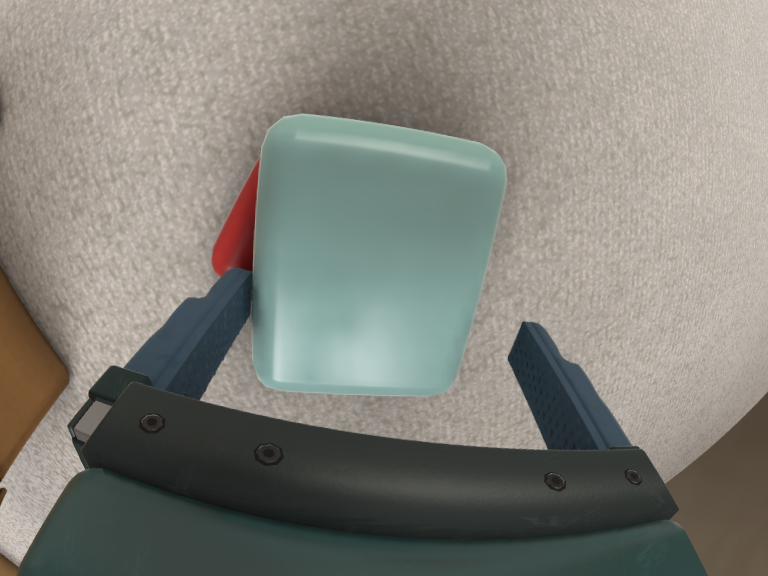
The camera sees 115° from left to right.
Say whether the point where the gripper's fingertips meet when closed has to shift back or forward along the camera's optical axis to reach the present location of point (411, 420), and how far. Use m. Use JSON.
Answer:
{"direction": "forward", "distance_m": 0.073}

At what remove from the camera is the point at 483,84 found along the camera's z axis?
0.156m

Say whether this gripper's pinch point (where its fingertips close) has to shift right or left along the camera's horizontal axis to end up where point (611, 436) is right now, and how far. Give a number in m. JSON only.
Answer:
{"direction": "right", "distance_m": 0.063}

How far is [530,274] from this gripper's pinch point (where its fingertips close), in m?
0.093

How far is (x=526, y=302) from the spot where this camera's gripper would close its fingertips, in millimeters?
95

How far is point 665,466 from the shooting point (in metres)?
0.336

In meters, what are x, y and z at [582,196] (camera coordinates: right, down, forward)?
(0.108, -0.050, 0.185)

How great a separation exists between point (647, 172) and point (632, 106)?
1.63 inches

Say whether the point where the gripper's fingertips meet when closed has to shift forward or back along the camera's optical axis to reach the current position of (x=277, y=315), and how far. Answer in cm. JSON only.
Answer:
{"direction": "back", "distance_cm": 2.0}

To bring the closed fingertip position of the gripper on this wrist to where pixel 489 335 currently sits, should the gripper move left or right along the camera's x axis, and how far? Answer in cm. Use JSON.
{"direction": "right", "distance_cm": 5.8}

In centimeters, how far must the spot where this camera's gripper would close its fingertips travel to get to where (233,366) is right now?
9.6

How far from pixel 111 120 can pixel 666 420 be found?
48.1 centimetres

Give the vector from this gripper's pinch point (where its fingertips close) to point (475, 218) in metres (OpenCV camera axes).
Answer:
(0.030, -0.036, -0.023)

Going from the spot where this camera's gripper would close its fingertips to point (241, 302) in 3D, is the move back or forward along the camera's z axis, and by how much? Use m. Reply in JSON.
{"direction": "back", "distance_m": 0.019}

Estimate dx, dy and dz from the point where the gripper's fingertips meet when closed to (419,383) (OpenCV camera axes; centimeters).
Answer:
(1.3, 2.7, 0.1)

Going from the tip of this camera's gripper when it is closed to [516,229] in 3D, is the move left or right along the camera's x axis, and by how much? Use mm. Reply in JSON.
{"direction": "right", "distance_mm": 66}

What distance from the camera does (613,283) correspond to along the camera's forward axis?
21.1 cm

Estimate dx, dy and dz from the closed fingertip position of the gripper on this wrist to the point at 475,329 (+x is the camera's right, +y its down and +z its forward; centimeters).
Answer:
(4.9, 1.1, 5.4)

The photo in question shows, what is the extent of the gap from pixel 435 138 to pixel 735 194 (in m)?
0.270

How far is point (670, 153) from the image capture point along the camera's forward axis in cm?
18.3
